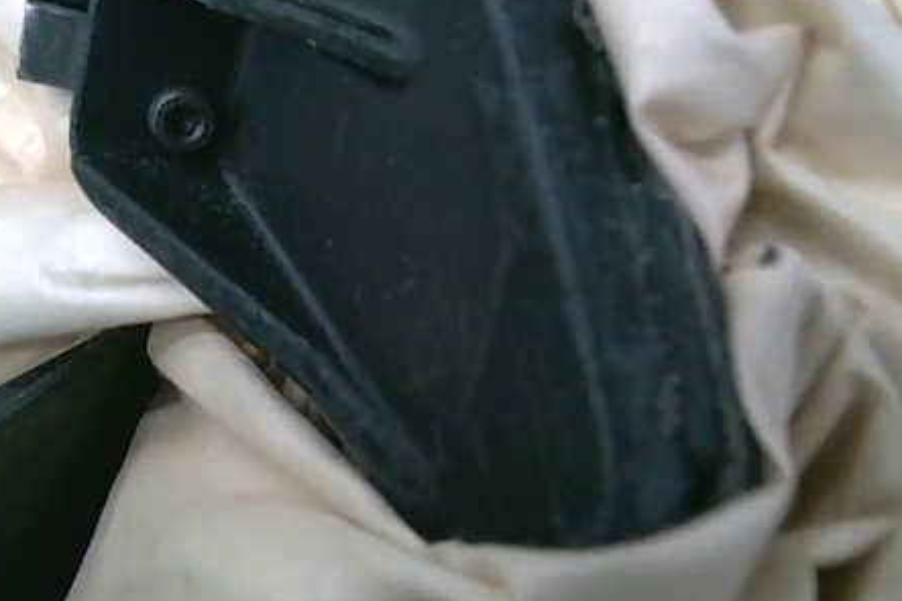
side shift to align with the fabric at <896, 88>: 3.6 cm to the right
